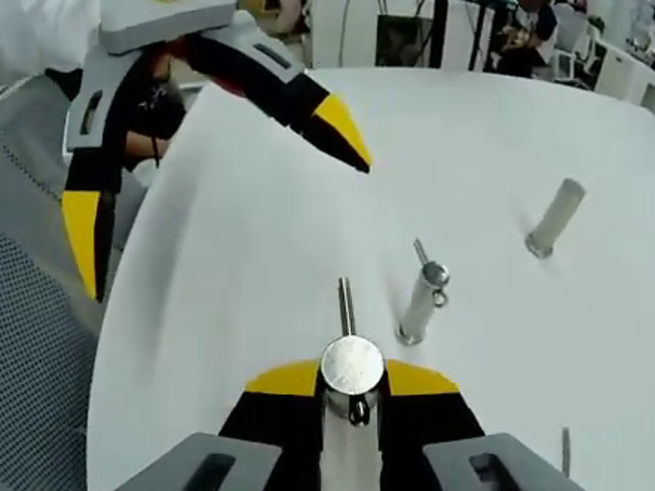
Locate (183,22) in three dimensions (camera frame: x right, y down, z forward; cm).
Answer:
(-7.8, -11.5, 12.2)

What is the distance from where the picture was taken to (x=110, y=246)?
0.122 metres

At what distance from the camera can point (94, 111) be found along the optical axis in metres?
0.115

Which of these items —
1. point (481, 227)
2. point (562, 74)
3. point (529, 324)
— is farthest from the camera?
point (562, 74)

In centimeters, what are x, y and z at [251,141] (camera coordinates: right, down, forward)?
(-8.1, -10.9, 31.3)

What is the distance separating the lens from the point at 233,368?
0.165m

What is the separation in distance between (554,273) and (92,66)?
0.332 m

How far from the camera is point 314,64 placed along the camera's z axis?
72.11 inches

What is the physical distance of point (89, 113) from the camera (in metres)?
0.113

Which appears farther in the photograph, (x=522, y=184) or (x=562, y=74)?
(x=562, y=74)

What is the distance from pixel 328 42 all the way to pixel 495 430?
82.20 inches

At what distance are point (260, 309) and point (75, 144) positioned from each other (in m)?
0.142

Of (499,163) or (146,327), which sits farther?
(499,163)

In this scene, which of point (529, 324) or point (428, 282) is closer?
point (428, 282)

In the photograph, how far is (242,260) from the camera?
215 millimetres

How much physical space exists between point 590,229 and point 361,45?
6.025ft

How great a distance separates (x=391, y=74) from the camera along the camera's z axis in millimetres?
431

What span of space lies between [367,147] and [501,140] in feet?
0.539

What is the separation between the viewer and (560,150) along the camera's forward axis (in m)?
0.303

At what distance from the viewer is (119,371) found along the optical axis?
0.158m

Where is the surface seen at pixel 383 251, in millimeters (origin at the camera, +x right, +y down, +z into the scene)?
(39, 4, 216)

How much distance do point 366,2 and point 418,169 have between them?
1.742 meters

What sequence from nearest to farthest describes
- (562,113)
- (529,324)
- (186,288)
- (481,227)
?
(529,324) < (186,288) < (481,227) < (562,113)
